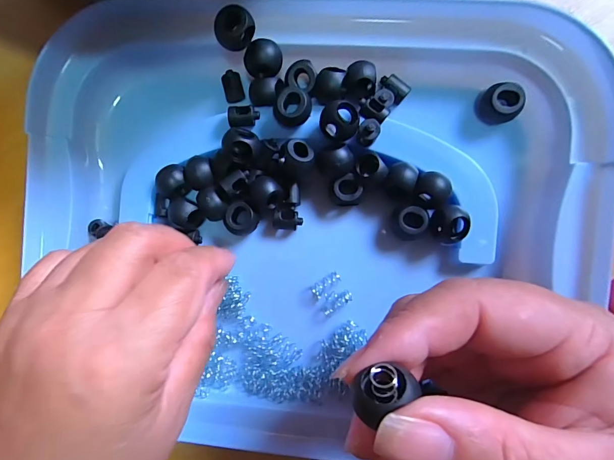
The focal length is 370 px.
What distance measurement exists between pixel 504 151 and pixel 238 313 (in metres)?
0.156

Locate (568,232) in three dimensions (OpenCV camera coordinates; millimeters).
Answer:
(112, 2, 171)

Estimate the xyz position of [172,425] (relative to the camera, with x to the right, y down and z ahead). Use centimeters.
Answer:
(-5.0, 7.3, 13.1)

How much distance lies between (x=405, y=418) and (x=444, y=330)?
1.08 inches

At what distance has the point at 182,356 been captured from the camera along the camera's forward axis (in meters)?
0.138

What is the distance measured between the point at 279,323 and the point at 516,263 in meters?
0.120

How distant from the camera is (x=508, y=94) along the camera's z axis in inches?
7.25

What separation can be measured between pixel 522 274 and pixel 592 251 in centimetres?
2.8

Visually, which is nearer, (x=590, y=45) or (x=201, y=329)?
(x=201, y=329)

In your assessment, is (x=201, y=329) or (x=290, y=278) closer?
(x=201, y=329)

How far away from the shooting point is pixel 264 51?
0.577 feet

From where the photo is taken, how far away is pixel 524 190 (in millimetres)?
191

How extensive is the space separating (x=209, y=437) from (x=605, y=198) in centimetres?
20.5

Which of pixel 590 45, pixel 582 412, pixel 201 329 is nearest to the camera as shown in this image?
pixel 582 412

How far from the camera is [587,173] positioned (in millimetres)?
171

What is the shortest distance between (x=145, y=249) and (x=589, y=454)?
14.4 cm

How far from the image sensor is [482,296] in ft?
0.347

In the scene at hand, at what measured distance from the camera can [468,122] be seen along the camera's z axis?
19.7 cm

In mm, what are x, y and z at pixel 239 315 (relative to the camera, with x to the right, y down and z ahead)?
(-36, 45, 190)

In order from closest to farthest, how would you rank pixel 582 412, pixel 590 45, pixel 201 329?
1. pixel 582 412
2. pixel 201 329
3. pixel 590 45

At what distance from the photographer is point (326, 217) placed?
0.194m

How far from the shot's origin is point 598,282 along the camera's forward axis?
16.6 centimetres

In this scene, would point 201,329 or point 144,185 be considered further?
point 144,185
